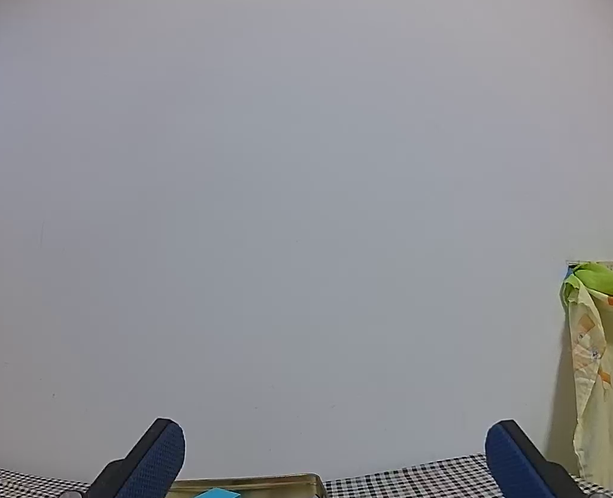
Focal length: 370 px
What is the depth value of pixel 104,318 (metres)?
Roughly 0.549m from the viewpoint.
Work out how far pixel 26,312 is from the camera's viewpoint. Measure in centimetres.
Estimated at 53.2cm.
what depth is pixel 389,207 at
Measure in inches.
The depth is 23.2in.
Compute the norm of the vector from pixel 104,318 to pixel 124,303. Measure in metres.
roughly 0.048m
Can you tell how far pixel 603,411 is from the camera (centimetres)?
That's 43.3cm.
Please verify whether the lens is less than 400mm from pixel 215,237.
No
